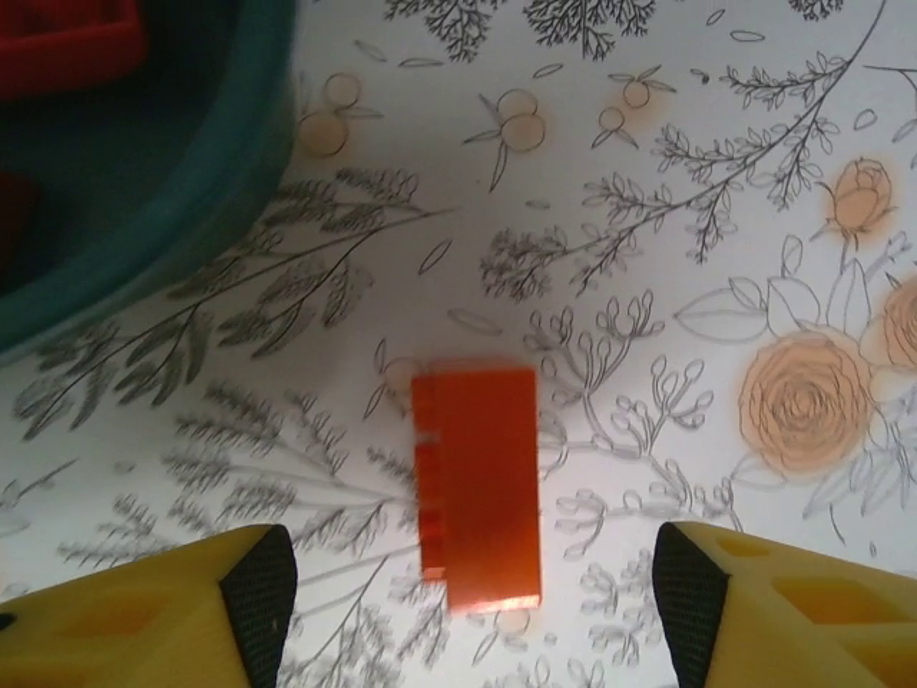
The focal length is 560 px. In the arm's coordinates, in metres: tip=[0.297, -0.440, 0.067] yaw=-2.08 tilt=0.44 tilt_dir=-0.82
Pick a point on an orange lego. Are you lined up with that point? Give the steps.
Orange lego: at (476, 412)
Where the gripper would land: (463, 520)
Gap right in the image ≈ 0.003 m
Gap up in the image ≈ 0.021 m
Image right, in the arm's axes = (cos(yaw), sin(yaw)) = (cos(-2.08), sin(-2.08)) = (-0.487, -0.873)
Image up, in the arm's axes = (-sin(yaw), cos(yaw)) = (0.873, -0.487)
Move = gap right · image right + gap up · image up = 0.003 · (-0.487, -0.873) + 0.021 · (0.873, -0.487) = (0.017, -0.013) m
Target = tip + move = (0.297, -0.440) + (0.017, -0.013) = (0.314, -0.453) m
Length of the move = √(0.017² + (-0.013)²) = 0.021 m
Lined up (within 0.02 m)? 0.021 ≥ 0.02, so no
